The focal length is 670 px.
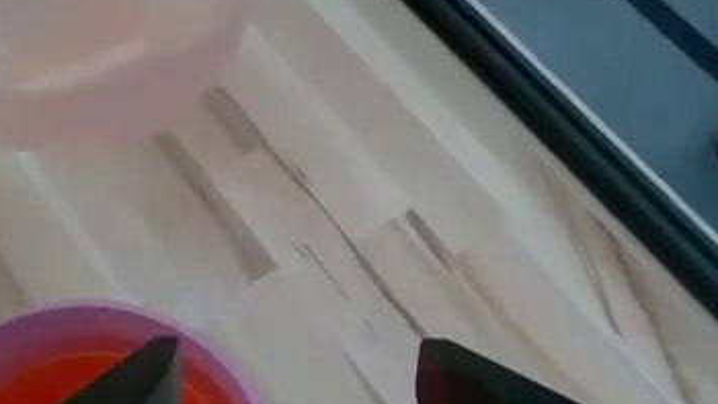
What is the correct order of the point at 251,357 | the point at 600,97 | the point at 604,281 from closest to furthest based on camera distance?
the point at 251,357 < the point at 604,281 < the point at 600,97

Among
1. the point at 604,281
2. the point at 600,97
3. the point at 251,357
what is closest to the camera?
the point at 251,357

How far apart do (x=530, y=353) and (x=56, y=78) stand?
0.328 metres

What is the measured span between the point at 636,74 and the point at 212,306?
1388mm

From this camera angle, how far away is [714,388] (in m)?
0.394

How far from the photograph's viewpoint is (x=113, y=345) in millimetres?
260

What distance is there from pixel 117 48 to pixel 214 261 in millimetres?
161

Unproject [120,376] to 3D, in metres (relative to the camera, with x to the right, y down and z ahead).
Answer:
(-0.031, 0.023, 0.082)

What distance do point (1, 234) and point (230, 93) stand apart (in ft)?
0.540

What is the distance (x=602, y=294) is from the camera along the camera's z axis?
407 mm

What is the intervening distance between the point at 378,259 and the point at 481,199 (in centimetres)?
7.5

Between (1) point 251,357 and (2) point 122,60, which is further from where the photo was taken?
(2) point 122,60

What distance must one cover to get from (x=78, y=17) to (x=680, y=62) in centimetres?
144.2

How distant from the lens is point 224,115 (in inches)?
16.32

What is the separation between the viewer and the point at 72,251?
358 mm

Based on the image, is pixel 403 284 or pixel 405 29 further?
pixel 405 29

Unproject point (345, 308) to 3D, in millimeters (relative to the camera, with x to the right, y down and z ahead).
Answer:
(-8, 60, 375)

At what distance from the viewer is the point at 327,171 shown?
410 millimetres

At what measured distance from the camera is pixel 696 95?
1.546 m

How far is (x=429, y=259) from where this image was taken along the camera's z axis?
0.397 metres

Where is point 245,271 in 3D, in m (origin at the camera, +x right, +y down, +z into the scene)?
(-0.065, 0.039, 0.373)

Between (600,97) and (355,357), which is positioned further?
(600,97)

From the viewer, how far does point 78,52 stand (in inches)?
16.39
